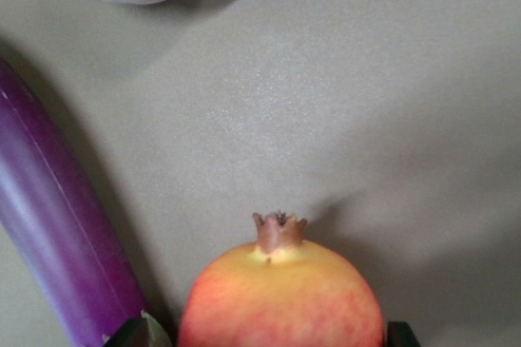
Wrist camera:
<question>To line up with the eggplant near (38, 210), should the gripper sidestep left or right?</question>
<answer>Left</answer>
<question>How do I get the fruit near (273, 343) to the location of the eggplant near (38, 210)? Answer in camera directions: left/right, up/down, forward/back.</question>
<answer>Left: 0.105 metres, then up: 0.036 metres, then forward: 0.053 metres</answer>
